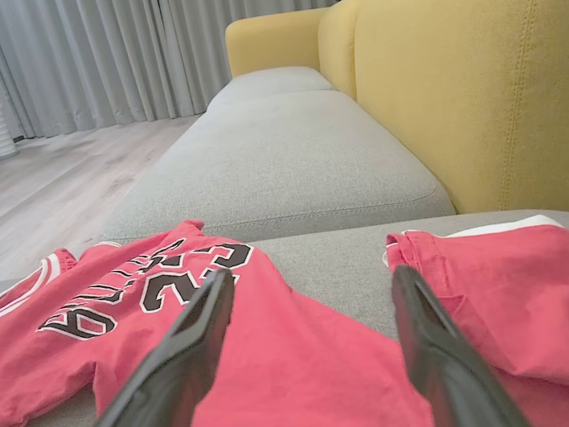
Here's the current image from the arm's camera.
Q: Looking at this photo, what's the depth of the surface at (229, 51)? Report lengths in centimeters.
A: That's 270.0cm.
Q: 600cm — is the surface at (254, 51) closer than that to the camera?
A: yep
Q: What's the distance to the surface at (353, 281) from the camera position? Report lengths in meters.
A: Approximately 0.320m.
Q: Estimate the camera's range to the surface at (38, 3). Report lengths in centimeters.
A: Looks like 325.8cm.
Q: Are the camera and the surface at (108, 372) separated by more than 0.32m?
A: nope
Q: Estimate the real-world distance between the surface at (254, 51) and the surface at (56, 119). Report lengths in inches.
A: 79.7in or so.
